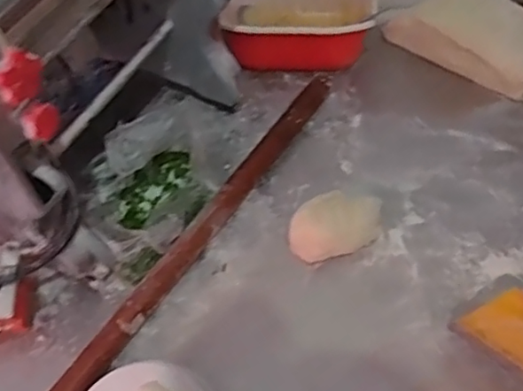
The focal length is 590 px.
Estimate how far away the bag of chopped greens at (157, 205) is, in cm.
67.4
